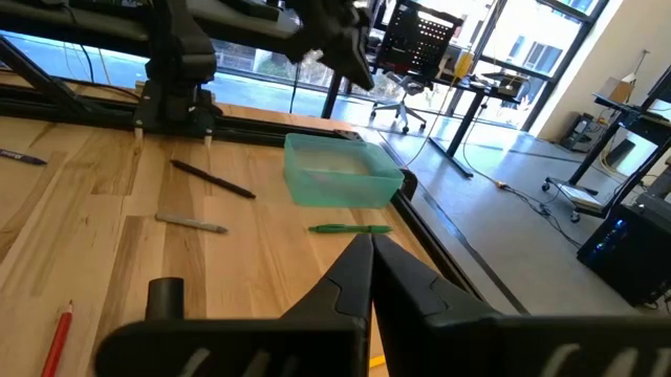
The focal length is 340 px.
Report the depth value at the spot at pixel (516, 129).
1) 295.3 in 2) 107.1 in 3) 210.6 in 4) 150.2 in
3
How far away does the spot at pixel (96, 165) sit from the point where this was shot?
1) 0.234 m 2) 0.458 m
2
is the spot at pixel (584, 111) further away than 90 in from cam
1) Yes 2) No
1
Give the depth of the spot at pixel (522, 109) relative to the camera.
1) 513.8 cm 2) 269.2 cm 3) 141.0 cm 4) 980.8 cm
1
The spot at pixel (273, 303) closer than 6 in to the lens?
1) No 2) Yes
1
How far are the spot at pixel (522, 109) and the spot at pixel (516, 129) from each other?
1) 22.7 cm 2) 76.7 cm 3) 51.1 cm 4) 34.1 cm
4
